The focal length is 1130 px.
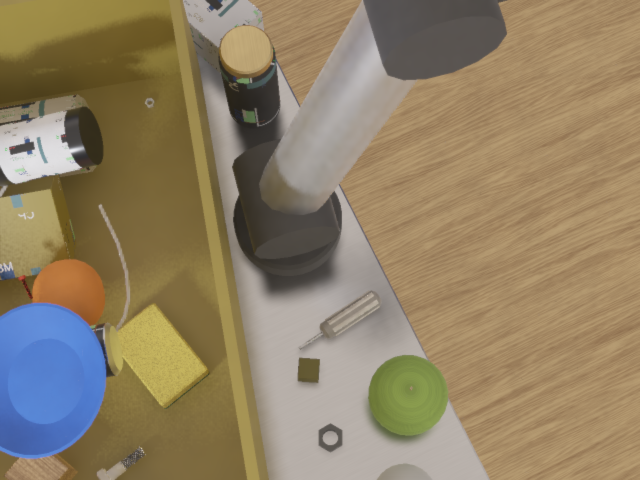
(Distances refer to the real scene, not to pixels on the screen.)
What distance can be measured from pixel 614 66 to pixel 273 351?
45.76 inches

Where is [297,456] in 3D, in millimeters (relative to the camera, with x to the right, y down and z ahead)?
(-24, 230, 1201)

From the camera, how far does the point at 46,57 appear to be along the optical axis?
48.24 inches

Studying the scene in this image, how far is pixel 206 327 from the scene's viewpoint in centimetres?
123.8

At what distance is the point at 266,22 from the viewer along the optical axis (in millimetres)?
2150

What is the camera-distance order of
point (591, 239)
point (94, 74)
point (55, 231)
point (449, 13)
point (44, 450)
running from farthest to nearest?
point (591, 239), point (94, 74), point (55, 231), point (44, 450), point (449, 13)

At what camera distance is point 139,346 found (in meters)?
1.202

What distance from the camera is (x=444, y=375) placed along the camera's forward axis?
196.0 cm

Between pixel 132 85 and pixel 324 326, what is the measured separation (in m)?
0.367

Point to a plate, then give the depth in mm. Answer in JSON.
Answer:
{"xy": [47, 379], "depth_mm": 1079}

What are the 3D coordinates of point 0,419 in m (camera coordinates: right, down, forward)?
(-0.304, 0.171, 1.075)

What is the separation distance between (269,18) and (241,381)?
1.274 metres

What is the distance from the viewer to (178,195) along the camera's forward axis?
4.201ft

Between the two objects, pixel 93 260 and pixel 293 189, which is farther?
pixel 93 260

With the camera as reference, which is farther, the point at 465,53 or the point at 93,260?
the point at 93,260

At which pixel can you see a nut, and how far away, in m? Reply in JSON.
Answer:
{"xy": [324, 431], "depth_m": 1.195}

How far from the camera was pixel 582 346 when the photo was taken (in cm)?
197.3

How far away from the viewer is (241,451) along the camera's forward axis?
3.938 feet

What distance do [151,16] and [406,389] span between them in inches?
18.43
